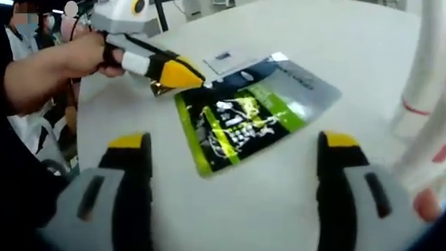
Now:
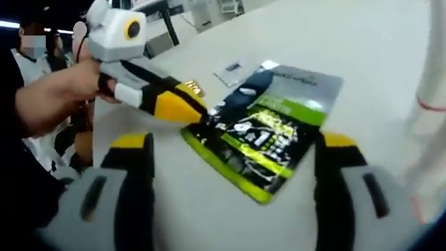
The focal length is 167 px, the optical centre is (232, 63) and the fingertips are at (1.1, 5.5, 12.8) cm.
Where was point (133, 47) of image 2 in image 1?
[137, 23]
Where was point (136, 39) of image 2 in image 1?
[140, 15]
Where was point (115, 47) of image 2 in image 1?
[123, 20]
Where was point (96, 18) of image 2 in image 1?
out of view
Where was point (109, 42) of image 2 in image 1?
[117, 14]
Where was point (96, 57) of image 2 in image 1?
[102, 29]
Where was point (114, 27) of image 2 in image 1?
[124, 1]
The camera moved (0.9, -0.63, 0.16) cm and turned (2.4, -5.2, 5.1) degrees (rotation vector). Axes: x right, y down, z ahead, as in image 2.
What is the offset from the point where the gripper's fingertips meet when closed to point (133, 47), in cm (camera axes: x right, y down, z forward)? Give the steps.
In image 1: (137, 23)
Lens distortion: too large to triangulate
Depth by eye ≈ 19.0 cm
Right of the camera ≈ -12.9 cm
Down from the camera ≈ -2.1 cm
Offset = (right, down, depth) − fingertips = (-12.9, -2.1, 19.0) − (1.1, 5.5, 12.8) = (-14.0, -7.6, 6.2) cm
Would the fingertips close on that exact spot? no
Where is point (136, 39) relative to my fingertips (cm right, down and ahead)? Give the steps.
In image 1: (140, 15)
Lens distortion: too large to triangulate
Depth by eye ≈ 19.0 cm
Right of the camera ≈ -12.5 cm
Down from the camera ≈ -3.1 cm
Offset = (right, down, depth) − fingertips = (-12.5, -3.1, 19.0) − (1.1, 5.5, 12.8) = (-13.6, -8.6, 6.2) cm
Would the fingertips close on that exact spot? no
